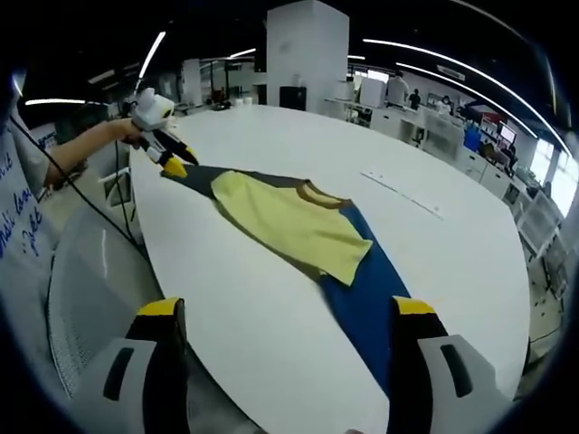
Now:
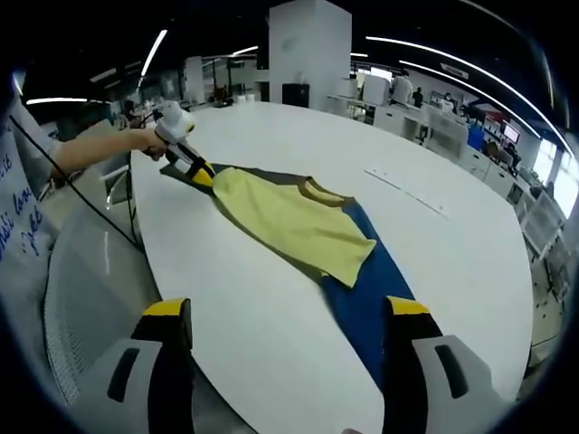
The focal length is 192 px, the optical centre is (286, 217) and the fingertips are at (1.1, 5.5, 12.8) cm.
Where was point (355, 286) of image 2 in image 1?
[353, 284]
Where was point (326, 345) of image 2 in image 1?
[326, 342]
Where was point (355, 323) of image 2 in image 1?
[353, 320]
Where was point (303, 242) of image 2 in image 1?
[302, 243]
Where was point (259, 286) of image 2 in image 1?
[259, 285]
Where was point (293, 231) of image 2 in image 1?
[292, 232]
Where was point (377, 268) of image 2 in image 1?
[374, 268]
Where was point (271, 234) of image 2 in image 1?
[271, 235]
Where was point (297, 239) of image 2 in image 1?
[296, 239]
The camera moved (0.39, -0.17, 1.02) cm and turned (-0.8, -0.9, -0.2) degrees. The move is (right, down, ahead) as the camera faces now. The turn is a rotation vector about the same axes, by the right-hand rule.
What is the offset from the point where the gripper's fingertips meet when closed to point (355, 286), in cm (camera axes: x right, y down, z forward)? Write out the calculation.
Match in image 1: (353, 284)
Lens distortion: small
Corrected for the turn = (353, 284) rotated by (0.8, 0.9, 0.2) degrees = (356, 282)
Shift in y = 282 - 286 = -4 px, too small to triangulate
Depth by eye ≈ 25.0 cm
Right of the camera ≈ 9.8 cm
Down from the camera ≈ 9.9 cm
From the fingertips = (right, down, depth) - fingertips = (9.8, 9.9, 25.0) - (1.1, 5.5, 12.8) = (8.7, 4.4, 12.2) cm
If I closed now, would that point be between the fingertips? no
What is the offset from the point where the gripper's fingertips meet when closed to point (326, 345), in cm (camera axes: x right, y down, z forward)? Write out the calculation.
Match in image 1: (326, 342)
Lens distortion: too large to triangulate
Depth by eye ≈ 19.3 cm
Right of the camera ≈ 4.8 cm
Down from the camera ≈ 15.8 cm
From the fingertips = (right, down, depth) - fingertips = (4.8, 15.8, 19.3) - (1.1, 5.5, 12.8) = (3.7, 10.3, 6.5) cm
If I closed now, would that point be between the fingertips? no
